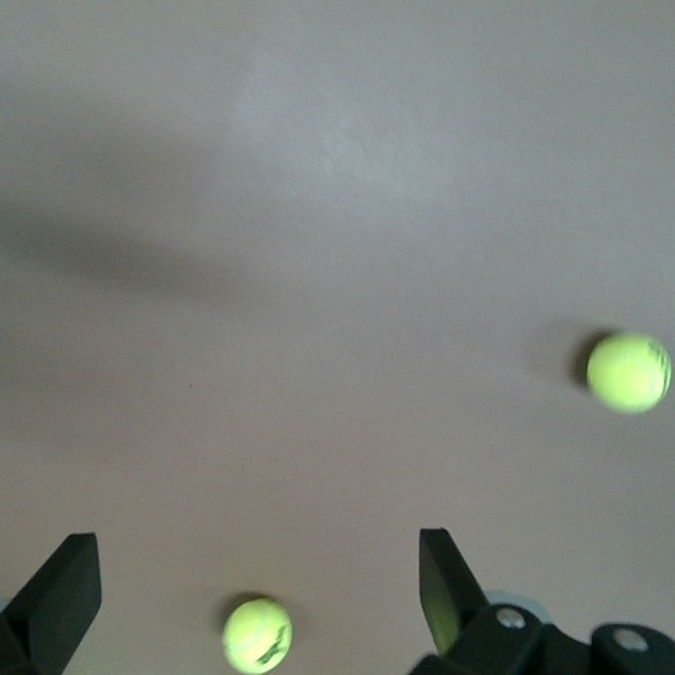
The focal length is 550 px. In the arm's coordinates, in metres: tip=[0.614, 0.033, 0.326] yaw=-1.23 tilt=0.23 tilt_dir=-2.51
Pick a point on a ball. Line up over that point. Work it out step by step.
Ball: at (627, 369)
Spot straight below the gripper: (254, 285)
Error right in the image ≈ 0.328 m
Error up in the image ≈ -0.073 m
Image right, in the arm's axes = (cos(yaw), sin(yaw)) = (cos(-1.23), sin(-1.23)) = (0.334, -0.942)
Image up, in the arm's axes = (-sin(yaw), cos(yaw)) = (0.942, 0.334)
Move = error right · image right + error up · image up = 0.328 · (0.334, -0.942) + (-0.073) · (0.942, 0.334) = (0.041, -0.333) m
Goal = tip + move = (0.614, 0.033) + (0.041, -0.333) = (0.655, -0.300) m
Length of the move = √(0.041² + (-0.333)²) = 0.336 m
Lined up to begin with (within 0.02 m)? 0.336 ≥ 0.02, so no
